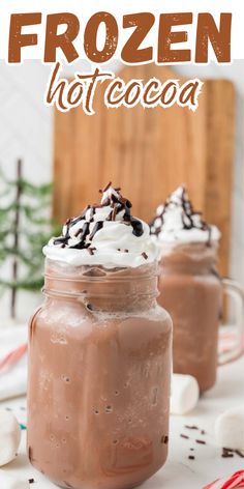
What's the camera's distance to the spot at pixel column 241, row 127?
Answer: 1233 millimetres
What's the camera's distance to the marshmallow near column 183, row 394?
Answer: 853 millimetres
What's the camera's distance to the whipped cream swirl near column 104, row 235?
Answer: 724 millimetres
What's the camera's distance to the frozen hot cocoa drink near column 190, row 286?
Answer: 888 millimetres
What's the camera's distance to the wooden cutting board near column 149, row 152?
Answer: 1241 millimetres
